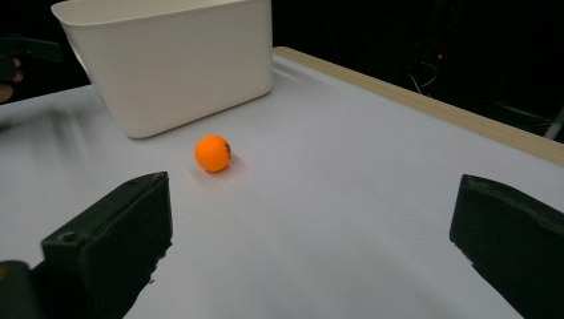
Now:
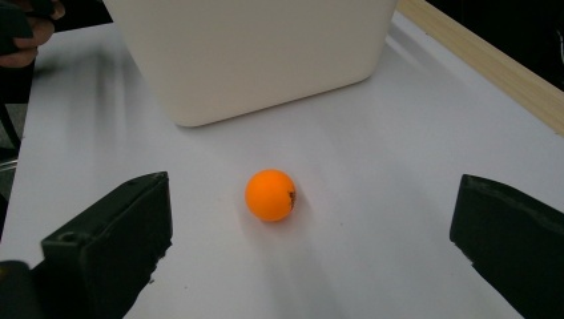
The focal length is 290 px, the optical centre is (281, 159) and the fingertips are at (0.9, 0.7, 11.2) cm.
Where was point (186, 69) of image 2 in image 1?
[138, 85]
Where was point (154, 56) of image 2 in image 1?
[114, 75]
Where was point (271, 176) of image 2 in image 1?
[210, 136]
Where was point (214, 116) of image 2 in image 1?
[162, 125]
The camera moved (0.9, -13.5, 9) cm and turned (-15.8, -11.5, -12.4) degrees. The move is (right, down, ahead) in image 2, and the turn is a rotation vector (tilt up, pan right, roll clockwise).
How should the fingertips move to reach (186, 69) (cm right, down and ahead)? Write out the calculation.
In image 1: (138, 85)
Lens distortion: small
Corrected for the turn = (138, 85) rotated by (15.8, 11.5, 12.4) degrees = (220, -25)
Parallax in y = -25 - 69 = -94 px
Pixels from centre = -25 - 159 = -184 px
Depth = (focal length · move down - pixels from centre · move ahead) / parallax = (290 · (-13.5) - (-184) · 9) / (-94) = (-3915 - (-1656)) / (-94) = -2259 / (-94) = 24.0 cm
Right of the camera = (x - centre x) · depth / focal length = (186 - 281) · 24.0 / 290 = -7.9 cm
Down from the camera = (y - centre y) · depth / focal length = (69 - 159) · 24.0 / 290 = -7.4 cm
Offset = (right, down, depth) - fingertips = (-7.9, -7.4, 24.0) - (0.9, 0.7, 11.2) = (-8.8, -8.1, 12.8) cm
Is that point where the fingertips would close? no
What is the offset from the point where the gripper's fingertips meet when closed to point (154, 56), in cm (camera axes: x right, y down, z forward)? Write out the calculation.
In image 1: (114, 75)
Lens distortion: small
Corrected for the turn = (114, 75) rotated by (15.8, 11.5, 12.4) degrees = (198, -40)
Parallax in y = -40 - 56 = -96 px
Pixels from centre = -40 - 159 = -199 px
Depth = (focal length · move down - pixels from centre · move ahead) / parallax = (290 · (-13.5) - (-199) · 9) / (-96) = (-3915 - (-1791)) / (-96) = -2124 / (-96) = 22.1 cm
Right of the camera = (x - centre x) · depth / focal length = (154 - 281) · 22.1 / 290 = -9.7 cm
Down from the camera = (y - centre y) · depth / focal length = (56 - 159) · 22.1 / 290 = -7.8 cm
Offset = (right, down, depth) - fingertips = (-9.7, -7.8, 22.1) - (0.9, 0.7, 11.2) = (-10.6, -8.5, 10.9) cm
Is that point where the fingertips would close? no
